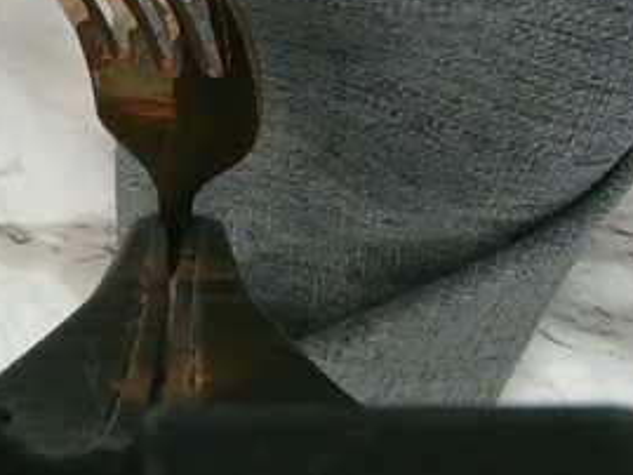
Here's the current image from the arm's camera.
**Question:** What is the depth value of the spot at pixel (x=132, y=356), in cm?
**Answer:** 9.1

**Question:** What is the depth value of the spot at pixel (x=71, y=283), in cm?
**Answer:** 24.4

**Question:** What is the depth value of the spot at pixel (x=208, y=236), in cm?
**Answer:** 13.5

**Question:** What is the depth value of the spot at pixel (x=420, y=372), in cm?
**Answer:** 18.4

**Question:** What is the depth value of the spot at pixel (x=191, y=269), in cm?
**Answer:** 12.0

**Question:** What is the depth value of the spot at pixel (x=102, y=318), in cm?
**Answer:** 10.1

